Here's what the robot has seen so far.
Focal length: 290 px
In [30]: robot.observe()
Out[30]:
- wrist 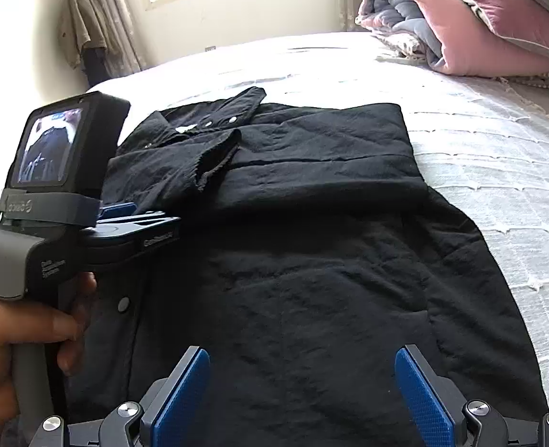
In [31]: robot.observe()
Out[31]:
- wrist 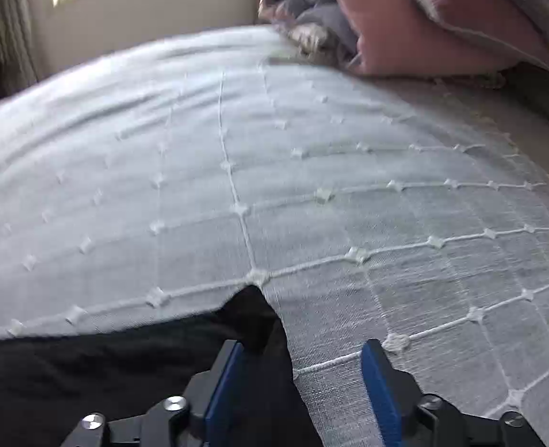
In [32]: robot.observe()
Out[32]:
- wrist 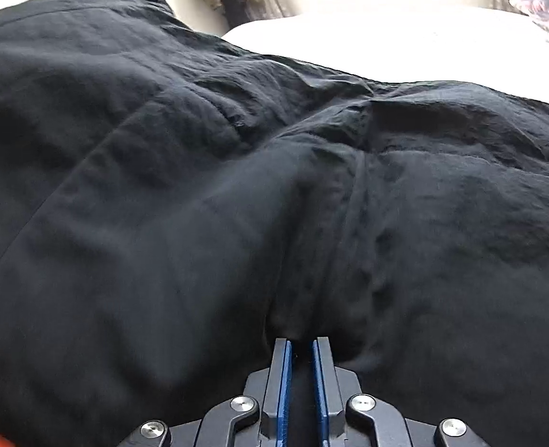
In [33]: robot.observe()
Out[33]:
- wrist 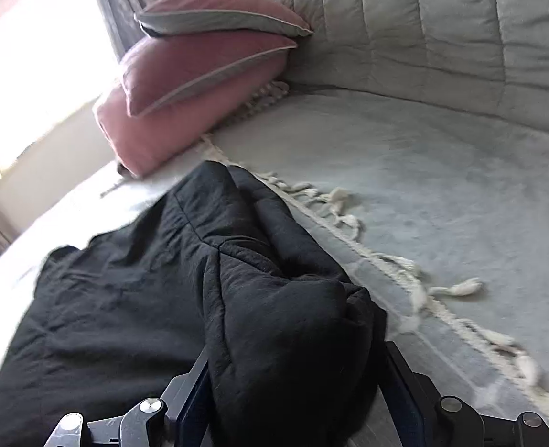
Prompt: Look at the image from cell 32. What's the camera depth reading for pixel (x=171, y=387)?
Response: That's 9.7 cm.

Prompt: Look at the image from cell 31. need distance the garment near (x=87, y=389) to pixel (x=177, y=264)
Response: 11.4 cm

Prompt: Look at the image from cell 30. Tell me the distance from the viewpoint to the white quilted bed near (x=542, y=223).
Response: The camera is 23.1 cm from the white quilted bed near (x=542, y=223).

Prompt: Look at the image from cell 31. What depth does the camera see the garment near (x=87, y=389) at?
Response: It's 14.2 cm away.

